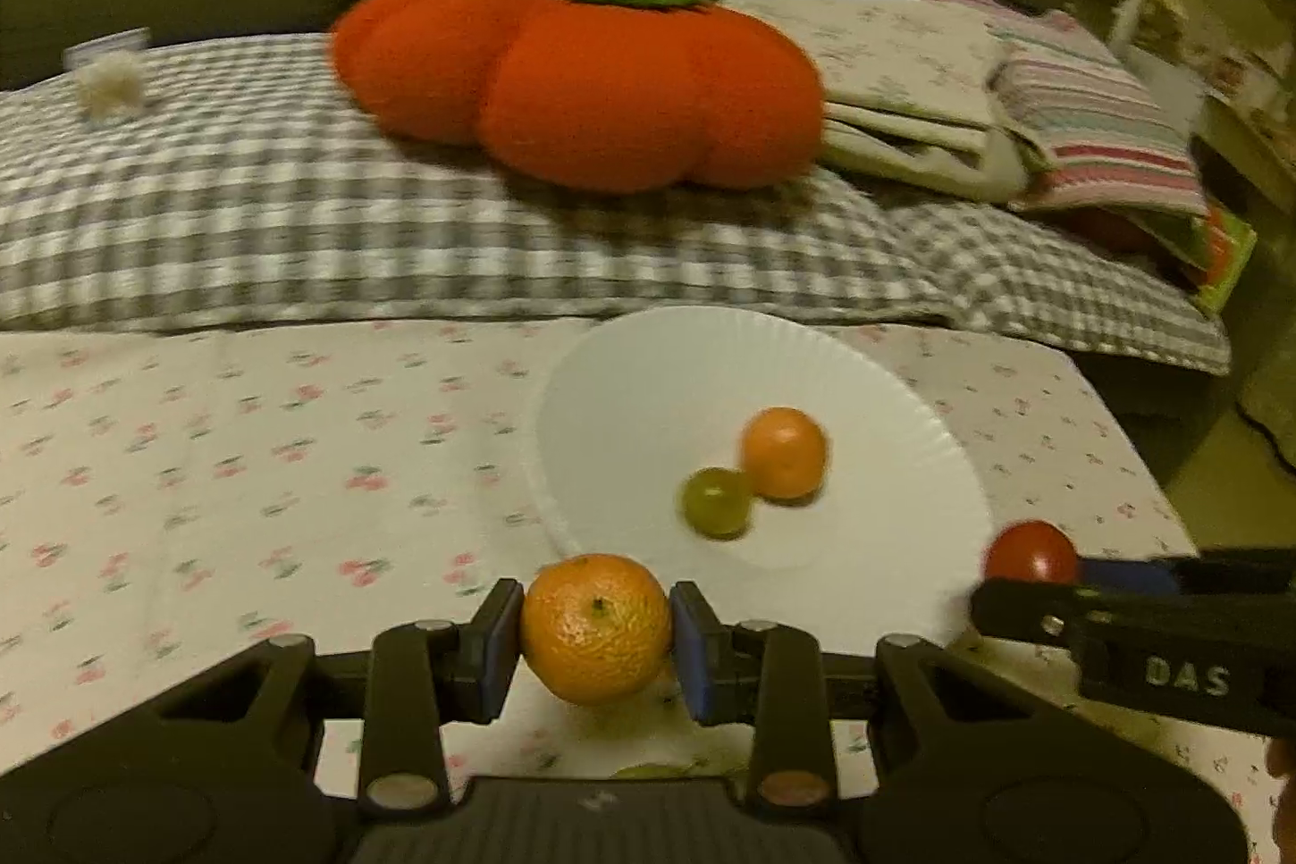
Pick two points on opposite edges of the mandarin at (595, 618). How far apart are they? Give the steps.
Physical size ~ 3.4 cm
Edges: (595, 554), (595, 705)
Size in pixels = 705 - 554 = 151 px
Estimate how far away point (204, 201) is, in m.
0.32
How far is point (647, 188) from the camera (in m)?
0.38
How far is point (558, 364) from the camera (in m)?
0.29
